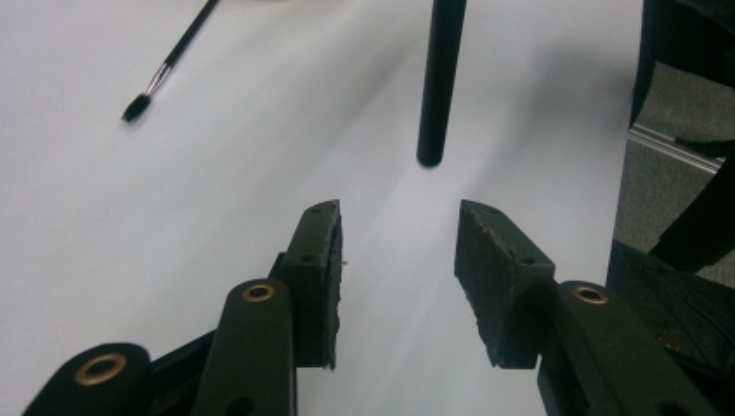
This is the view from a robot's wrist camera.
Input: Estimate the camera's range to the spot at (75, 103). Measure in cm. Round it. Digits only.
Output: 24
Input: Please determine how far apart the spot at (75, 103) and the spot at (61, 286) are. Measure in cm. Round it. Digits only.
Output: 13
Input: Where along the depth axis is the spot at (87, 155), counting from the camera? Measure in cm. Round it. Digits only.
Output: 22
Input: Tell me the distance between the spot at (576, 240) and the spot at (87, 155). Measure in cm. Round it. Digits only.
Output: 29
Input: What is the depth value of the spot at (479, 170)? Measure in cm. Round it. Digits only.
Output: 24
Input: does the spot at (576, 240) sit closer to the lens than the spot at (77, 309) does
Return a boolean.
Output: False
Input: How far is the spot at (479, 170) to the spot at (77, 309)? Measure in cm. Round it. Digits only.
Output: 23
Input: The spot at (136, 139) or the spot at (61, 286): which one is nearer the camera?
Output: spot at (61, 286)
